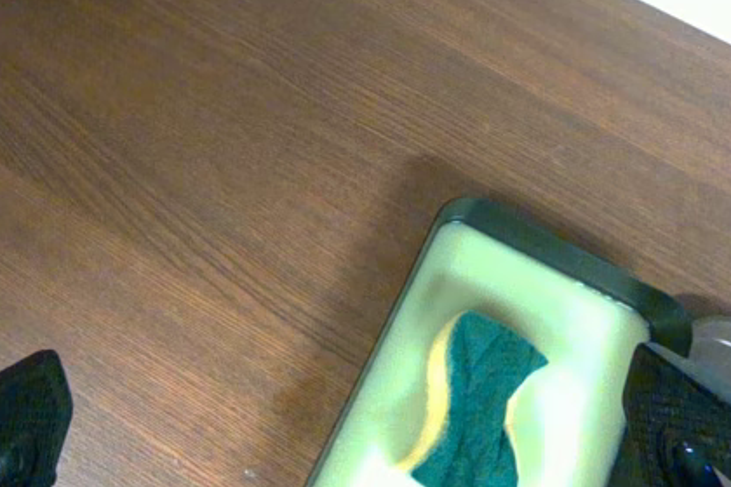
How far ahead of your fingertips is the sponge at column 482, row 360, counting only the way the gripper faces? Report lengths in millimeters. 209 millimeters.
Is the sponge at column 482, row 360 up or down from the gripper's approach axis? Down.
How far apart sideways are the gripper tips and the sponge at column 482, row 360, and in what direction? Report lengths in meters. Right 0.086 meters.
